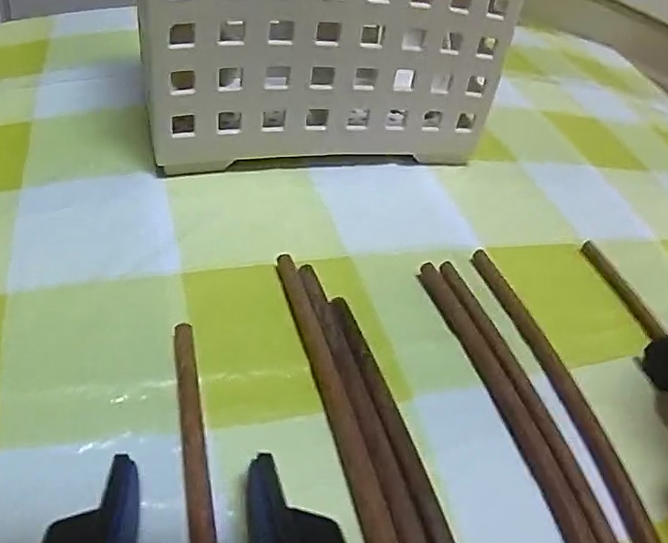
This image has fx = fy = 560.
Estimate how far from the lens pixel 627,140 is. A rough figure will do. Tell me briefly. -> It's about 333 millimeters away.
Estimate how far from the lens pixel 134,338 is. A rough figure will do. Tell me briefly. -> It's about 152 millimeters away.
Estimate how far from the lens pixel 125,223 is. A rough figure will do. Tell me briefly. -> It's about 187 millimeters away.
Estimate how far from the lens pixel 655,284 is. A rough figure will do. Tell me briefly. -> It's about 224 millimeters away.
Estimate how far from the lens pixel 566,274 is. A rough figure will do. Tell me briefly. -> It's about 212 millimeters away.
